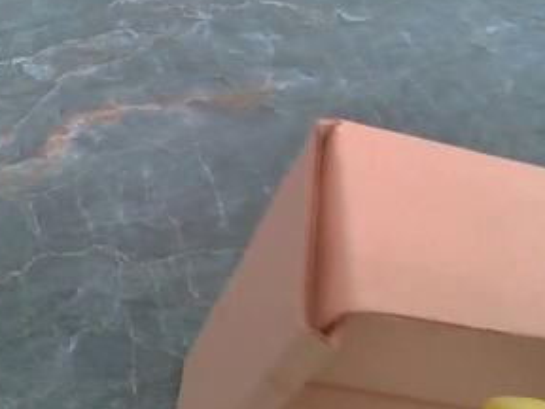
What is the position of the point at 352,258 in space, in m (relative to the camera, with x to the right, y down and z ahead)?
(0.011, 0.008, 0.110)

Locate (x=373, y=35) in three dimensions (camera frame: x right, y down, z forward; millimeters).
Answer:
(38, -65, 288)

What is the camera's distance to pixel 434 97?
28.3 centimetres

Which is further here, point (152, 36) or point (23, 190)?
point (152, 36)

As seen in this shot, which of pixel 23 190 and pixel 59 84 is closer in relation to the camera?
pixel 23 190

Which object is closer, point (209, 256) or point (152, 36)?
point (209, 256)

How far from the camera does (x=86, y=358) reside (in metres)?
0.20

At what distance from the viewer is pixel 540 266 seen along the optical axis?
0.12 meters

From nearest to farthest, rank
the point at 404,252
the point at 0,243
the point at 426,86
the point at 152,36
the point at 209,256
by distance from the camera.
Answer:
the point at 404,252, the point at 0,243, the point at 209,256, the point at 152,36, the point at 426,86

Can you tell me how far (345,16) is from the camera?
11.32 inches

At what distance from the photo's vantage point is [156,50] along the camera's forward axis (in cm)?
25.0

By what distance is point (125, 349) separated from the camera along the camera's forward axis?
0.20 metres

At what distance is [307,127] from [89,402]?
117mm

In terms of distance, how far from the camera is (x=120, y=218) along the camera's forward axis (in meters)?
0.22

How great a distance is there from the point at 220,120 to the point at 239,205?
31 millimetres

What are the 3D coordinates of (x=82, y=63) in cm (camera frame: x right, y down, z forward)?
(-6.3, -4.6, 23.8)

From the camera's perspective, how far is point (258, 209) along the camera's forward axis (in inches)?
9.28

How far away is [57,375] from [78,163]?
0.06m

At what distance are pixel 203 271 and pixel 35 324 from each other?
0.05 m

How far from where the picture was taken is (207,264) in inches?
8.70

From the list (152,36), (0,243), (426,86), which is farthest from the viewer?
(426,86)

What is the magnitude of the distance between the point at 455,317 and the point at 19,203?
0.14m

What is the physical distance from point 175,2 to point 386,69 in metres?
0.08
